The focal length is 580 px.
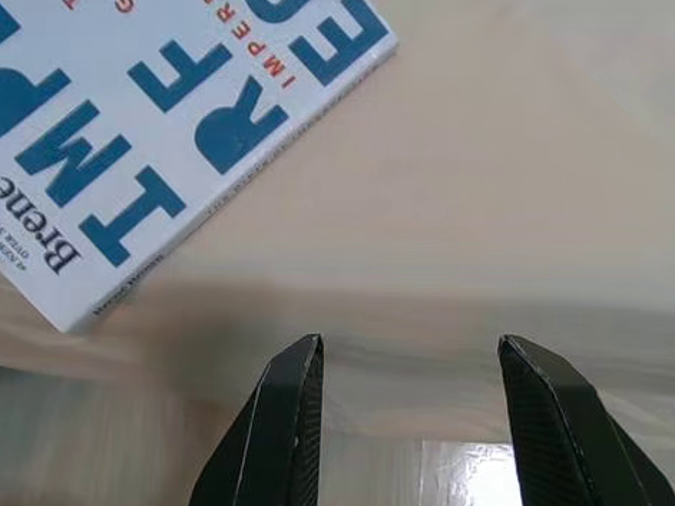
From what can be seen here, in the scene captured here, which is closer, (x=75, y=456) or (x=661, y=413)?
(x=661, y=413)

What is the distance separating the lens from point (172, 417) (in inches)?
26.58

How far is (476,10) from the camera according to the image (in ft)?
0.929

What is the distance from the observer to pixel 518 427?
10.1 centimetres

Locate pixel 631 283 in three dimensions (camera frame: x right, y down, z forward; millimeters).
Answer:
(129, 13, 248)

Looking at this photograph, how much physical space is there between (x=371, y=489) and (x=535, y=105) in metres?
0.508

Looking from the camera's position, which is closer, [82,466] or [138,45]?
[138,45]

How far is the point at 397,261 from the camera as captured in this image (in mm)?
257

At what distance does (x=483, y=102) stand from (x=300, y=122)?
0.086 meters

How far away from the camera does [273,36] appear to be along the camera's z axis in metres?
0.268

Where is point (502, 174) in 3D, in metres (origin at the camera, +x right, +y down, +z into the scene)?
(0.075, -0.036, 0.261)

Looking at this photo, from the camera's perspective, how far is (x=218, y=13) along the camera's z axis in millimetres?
267

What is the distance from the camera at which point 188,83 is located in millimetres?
265

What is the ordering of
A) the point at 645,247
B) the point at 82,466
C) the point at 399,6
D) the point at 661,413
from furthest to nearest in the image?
1. the point at 82,466
2. the point at 661,413
3. the point at 399,6
4. the point at 645,247

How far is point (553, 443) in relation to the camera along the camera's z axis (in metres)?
0.081

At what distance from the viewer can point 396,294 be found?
25.9cm

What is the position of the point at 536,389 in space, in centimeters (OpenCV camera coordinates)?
(3.2, 2.2, 9.1)

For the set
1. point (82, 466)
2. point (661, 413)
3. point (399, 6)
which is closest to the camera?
point (399, 6)

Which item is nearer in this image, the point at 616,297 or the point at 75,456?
the point at 616,297

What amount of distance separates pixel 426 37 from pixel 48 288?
207mm

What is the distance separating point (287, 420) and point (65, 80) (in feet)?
0.771

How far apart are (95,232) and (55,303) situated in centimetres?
3.4
